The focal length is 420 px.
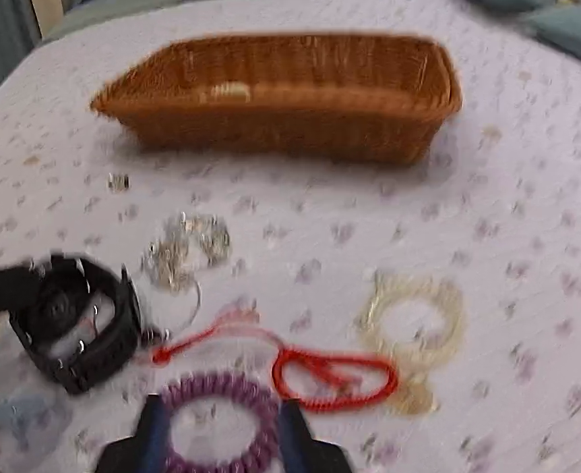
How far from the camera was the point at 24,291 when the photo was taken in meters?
0.135

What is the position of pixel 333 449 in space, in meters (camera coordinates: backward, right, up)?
(-0.089, 0.012, -0.049)

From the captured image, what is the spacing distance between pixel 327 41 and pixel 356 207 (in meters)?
0.225

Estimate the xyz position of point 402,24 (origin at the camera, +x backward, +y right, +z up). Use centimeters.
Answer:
(-68.7, 21.9, 39.8)

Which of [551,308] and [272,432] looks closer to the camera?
[272,432]

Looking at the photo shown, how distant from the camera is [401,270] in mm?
218

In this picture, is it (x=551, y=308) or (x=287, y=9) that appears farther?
(x=287, y=9)

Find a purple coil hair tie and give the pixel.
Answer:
[216, 432]

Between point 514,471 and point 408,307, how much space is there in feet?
0.310

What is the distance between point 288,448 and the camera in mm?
94

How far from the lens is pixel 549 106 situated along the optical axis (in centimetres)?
42.0

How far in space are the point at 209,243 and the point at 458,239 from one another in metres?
0.149

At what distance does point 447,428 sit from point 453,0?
94.5cm

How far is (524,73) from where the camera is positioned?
501 millimetres

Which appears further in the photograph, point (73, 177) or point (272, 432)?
point (73, 177)

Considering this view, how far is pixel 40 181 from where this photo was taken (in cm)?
31.9

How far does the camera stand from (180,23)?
0.799 metres

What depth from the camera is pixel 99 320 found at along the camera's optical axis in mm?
186
